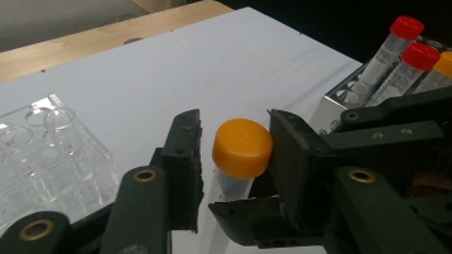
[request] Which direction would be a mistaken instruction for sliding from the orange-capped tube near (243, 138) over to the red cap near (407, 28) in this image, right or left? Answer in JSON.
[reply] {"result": "left"}
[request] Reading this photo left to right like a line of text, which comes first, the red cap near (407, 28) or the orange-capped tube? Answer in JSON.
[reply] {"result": "the orange-capped tube"}
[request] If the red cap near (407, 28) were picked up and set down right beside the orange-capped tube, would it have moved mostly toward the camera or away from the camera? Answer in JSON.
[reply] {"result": "toward the camera"}
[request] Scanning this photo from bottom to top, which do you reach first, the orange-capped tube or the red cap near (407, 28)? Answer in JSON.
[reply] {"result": "the orange-capped tube"}
